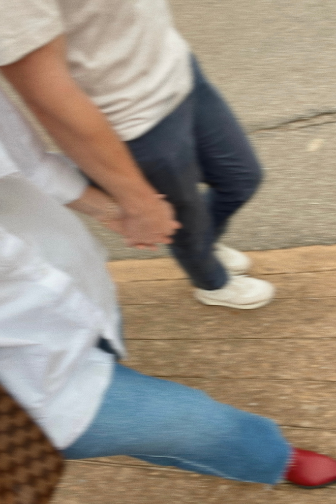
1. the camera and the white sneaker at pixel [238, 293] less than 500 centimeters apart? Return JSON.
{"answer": true}
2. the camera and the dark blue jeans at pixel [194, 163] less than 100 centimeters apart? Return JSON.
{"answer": false}
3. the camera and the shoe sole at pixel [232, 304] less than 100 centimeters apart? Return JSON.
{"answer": false}
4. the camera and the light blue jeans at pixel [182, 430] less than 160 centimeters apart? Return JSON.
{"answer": false}
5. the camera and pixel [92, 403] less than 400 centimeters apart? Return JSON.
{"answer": true}
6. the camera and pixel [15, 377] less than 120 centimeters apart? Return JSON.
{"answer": false}
